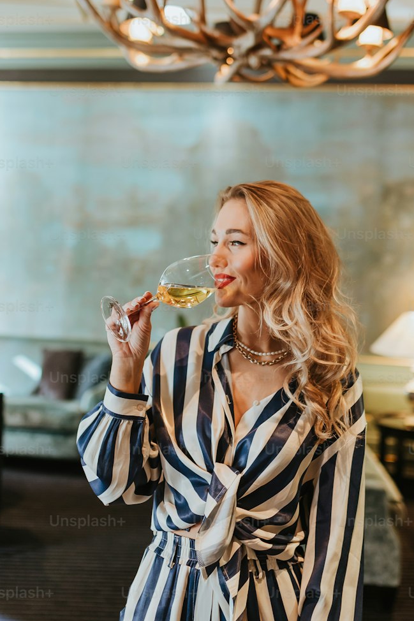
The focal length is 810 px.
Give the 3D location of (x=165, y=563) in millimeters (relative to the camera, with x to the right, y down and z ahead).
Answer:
(-72, 437, 1428)

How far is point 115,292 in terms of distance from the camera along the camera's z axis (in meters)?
6.57

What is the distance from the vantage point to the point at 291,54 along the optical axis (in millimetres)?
3230

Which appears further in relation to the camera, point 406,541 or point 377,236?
point 377,236

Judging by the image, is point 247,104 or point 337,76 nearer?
point 337,76

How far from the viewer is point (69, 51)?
6447 mm

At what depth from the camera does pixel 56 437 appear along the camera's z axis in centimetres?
567

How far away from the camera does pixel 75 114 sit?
6516 mm

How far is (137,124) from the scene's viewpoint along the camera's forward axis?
645 cm

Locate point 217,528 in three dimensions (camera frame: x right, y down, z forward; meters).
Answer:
(0.02, 0.35, 1.34)

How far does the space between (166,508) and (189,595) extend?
0.15 meters

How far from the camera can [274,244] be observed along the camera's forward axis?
1.40m

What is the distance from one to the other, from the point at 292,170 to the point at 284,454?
515cm

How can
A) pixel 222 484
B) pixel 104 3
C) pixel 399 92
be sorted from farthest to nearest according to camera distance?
1. pixel 399 92
2. pixel 104 3
3. pixel 222 484

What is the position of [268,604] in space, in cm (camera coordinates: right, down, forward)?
(10, 49, 139)

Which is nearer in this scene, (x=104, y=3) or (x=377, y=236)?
(x=104, y=3)

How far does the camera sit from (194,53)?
11.1 feet

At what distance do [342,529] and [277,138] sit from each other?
522cm

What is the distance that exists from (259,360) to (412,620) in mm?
2647

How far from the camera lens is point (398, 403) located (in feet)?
20.6

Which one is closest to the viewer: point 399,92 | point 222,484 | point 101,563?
point 222,484

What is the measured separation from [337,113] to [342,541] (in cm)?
529

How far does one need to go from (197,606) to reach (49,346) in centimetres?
527
